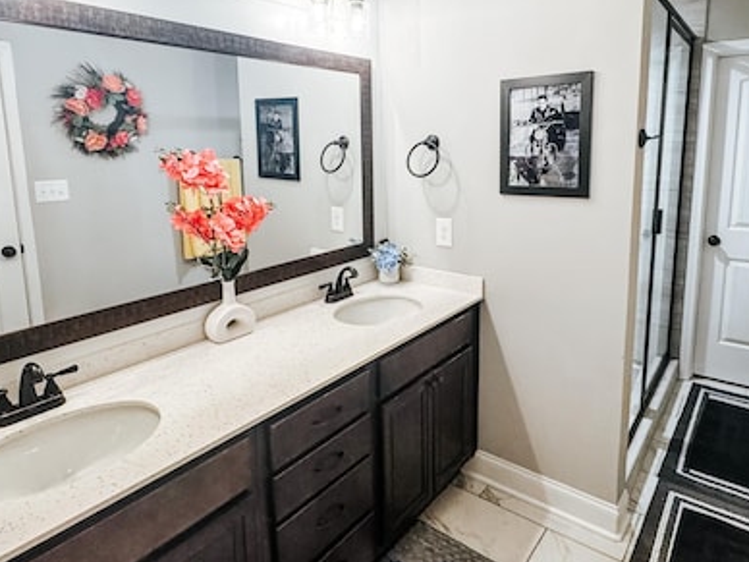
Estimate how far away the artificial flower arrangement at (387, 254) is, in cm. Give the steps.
Endpoints: (369, 255), (408, 255)
Actual size ≈ 18.5 cm
Size in the image = 408 - 369 = 39 px
Focal length ≈ 500 px
Distance = focal length × actual size / size in the image = 500 × 18.5 / 39 = 237.2 cm
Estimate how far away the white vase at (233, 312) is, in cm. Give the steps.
Endpoints: (225, 280), (225, 343)
Actual size ≈ 22.4 cm
Size in the image = 343 - 280 = 63 px
Distance = focal length × actual size / size in the image = 500 × 22.4 / 63 = 177.8 cm
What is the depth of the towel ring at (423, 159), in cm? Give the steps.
Endpoints: (427, 135), (427, 178)
Actual size ≈ 20.0 cm
Size in the image = 178 - 135 = 43 px
Distance = focal length × actual size / size in the image = 500 × 20.0 / 43 = 232.6 cm
